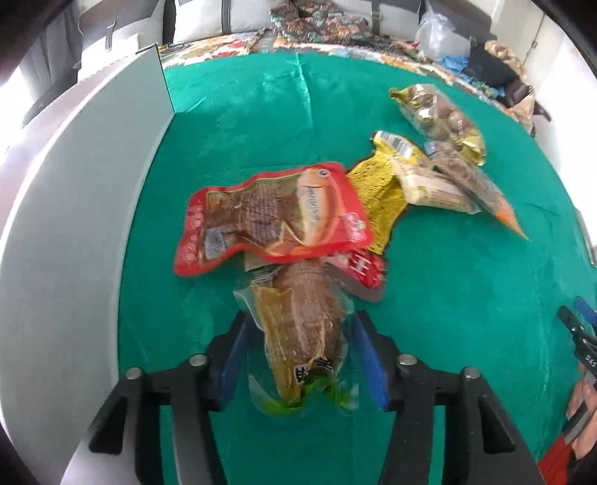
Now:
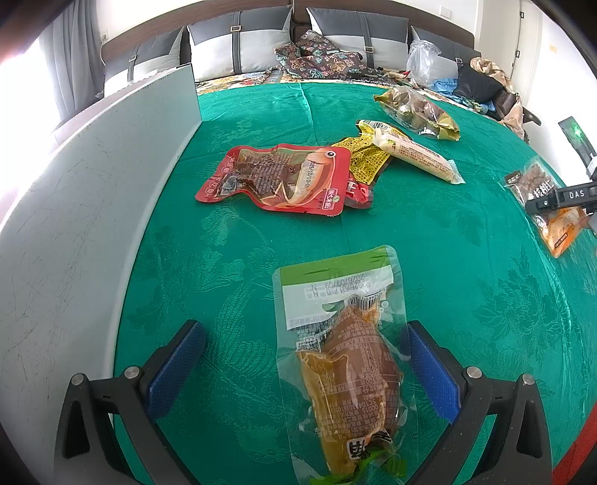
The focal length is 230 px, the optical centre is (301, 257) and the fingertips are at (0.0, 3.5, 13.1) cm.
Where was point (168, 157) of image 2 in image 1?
[131, 182]
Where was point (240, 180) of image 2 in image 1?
[227, 232]
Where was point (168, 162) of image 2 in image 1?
[131, 193]
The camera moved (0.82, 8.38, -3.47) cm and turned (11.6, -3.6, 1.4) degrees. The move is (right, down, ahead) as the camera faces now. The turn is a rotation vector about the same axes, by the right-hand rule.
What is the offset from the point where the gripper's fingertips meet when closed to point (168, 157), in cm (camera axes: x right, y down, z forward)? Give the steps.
Same point in image 1: (131, 182)
Lens distortion: too large to triangulate
Depth ≈ 20.4 cm
Right of the camera ≈ -14.6 cm
Down from the camera ≈ -11.0 cm
Offset = (right, down, depth) − fingertips = (-14.6, -11.0, 20.4) − (0.0, 3.5, 13.1) = (-14.6, -14.5, 7.3) cm
If I closed now, would that point be between the fingertips? no
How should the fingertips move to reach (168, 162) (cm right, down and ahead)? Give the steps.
Same point in image 1: (131, 193)
Lens distortion: too large to triangulate
Depth ≈ 20.3 cm
Right of the camera ≈ -14.4 cm
Down from the camera ≈ -10.3 cm
Offset = (right, down, depth) − fingertips = (-14.4, -10.3, 20.3) − (0.0, 3.5, 13.1) = (-14.4, -13.8, 7.2) cm
If I closed now, would that point be between the fingertips? no
